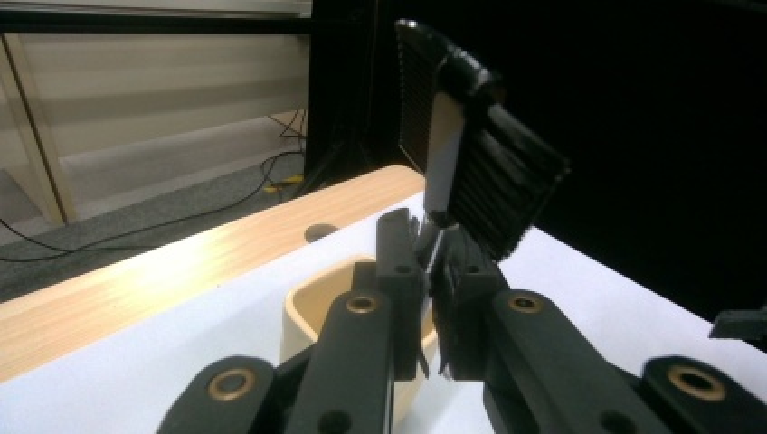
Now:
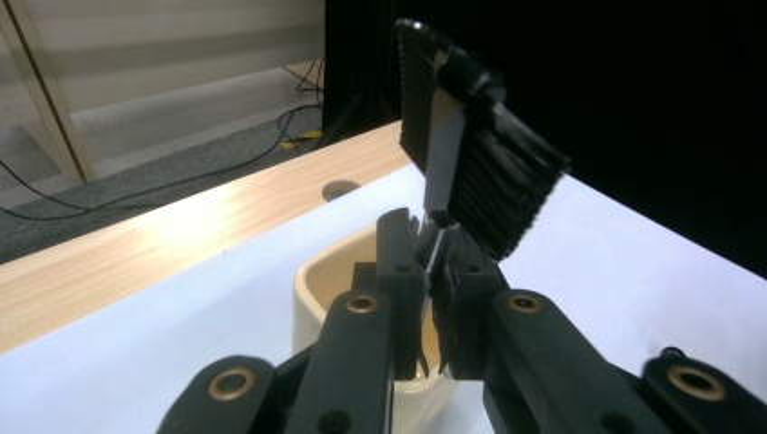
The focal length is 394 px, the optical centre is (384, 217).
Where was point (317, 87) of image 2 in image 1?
[300, 134]
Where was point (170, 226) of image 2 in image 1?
[169, 264]
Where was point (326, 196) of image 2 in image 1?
[308, 238]
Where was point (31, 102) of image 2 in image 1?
[22, 147]
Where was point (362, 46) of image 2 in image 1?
[343, 99]
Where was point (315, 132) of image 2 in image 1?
[297, 177]
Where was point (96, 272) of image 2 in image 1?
[103, 304]
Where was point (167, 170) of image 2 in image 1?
[150, 213]
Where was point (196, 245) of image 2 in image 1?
[192, 280]
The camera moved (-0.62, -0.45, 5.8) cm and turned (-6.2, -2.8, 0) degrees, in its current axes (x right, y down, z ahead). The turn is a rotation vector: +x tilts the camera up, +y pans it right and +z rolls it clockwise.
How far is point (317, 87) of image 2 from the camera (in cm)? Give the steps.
In image 1: (300, 134)
Lens distortion: small
Corrected for the turn = (300, 134) rotated by (6.2, 2.8, 0) degrees = (318, 89)
Parallax in y = 89 - 87 = 2 px, too small to triangulate
Depth ~ 195.0 cm
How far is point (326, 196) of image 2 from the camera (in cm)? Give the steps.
In image 1: (308, 238)
Lens distortion: small
Corrected for the turn = (308, 238) rotated by (6.2, 2.8, 0) degrees = (328, 195)
Parallax in x = 328 - 326 = 2 px, too small to triangulate
Depth ~ 42.5 cm
